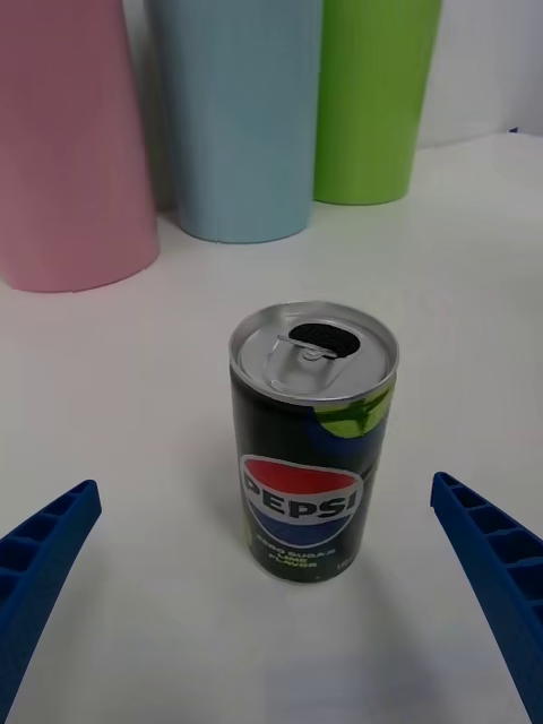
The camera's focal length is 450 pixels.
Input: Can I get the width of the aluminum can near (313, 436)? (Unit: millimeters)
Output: I'd say 48 mm.
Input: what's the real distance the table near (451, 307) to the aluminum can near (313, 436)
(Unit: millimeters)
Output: I get 262 mm.
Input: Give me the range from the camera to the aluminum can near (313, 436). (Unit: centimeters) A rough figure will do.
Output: Roughly 13 cm.
